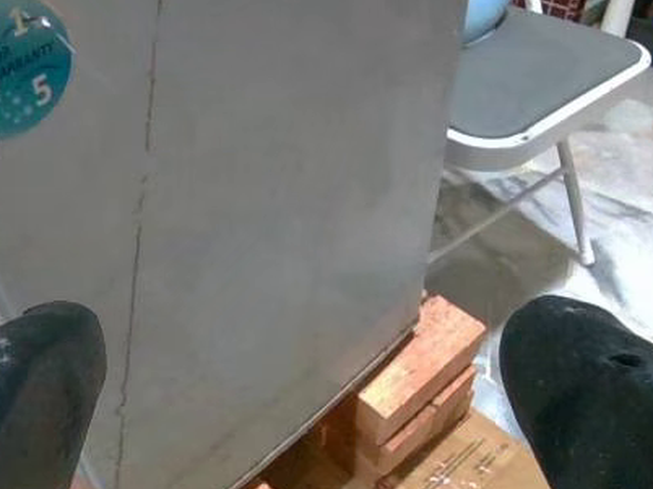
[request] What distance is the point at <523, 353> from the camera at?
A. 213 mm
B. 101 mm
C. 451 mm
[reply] B
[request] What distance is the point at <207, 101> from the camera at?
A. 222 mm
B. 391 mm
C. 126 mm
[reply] B
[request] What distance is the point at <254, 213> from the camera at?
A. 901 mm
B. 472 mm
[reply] B
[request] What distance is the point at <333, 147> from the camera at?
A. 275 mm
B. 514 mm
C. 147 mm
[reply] B
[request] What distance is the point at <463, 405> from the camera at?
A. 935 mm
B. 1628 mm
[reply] A
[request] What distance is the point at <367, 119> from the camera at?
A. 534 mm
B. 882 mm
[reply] A
